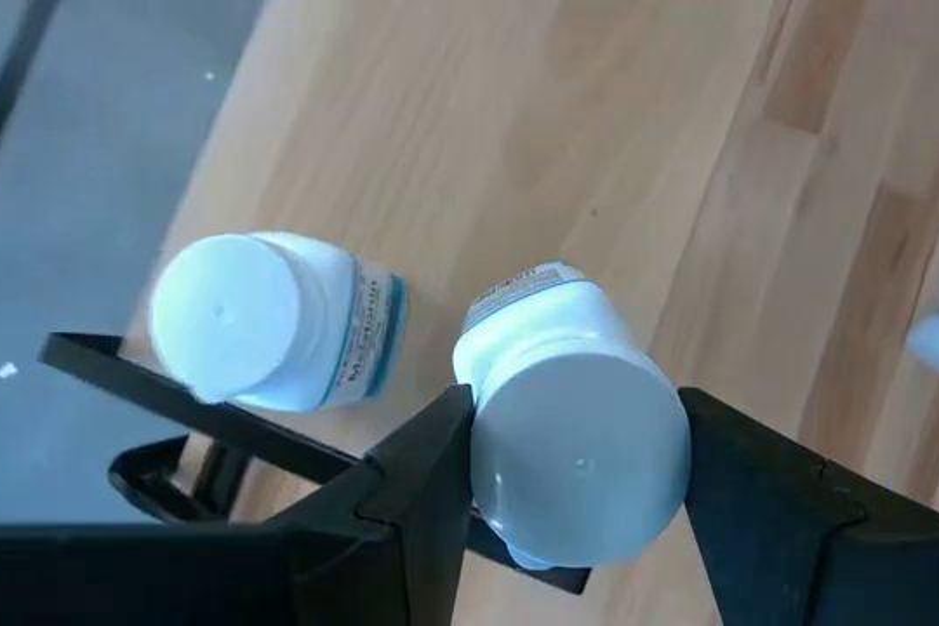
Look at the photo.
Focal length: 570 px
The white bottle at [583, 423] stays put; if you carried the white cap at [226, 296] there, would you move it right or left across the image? right
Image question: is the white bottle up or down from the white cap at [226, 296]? down
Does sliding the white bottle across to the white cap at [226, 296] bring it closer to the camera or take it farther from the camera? farther
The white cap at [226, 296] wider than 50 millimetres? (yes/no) No
